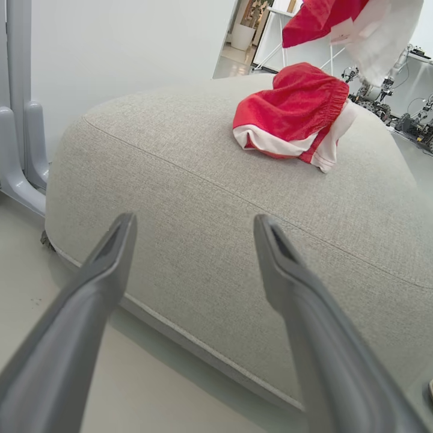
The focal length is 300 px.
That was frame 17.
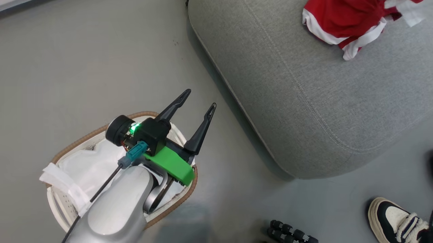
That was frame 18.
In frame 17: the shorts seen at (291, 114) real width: 124 mm
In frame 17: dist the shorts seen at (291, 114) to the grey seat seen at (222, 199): 131 mm
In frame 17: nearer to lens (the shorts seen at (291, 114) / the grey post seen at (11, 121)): the shorts
